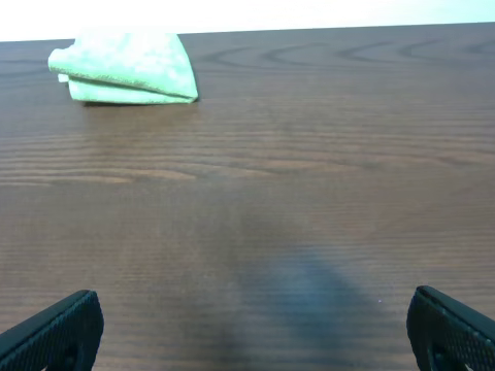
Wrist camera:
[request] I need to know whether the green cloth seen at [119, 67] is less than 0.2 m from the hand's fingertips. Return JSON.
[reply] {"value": false}
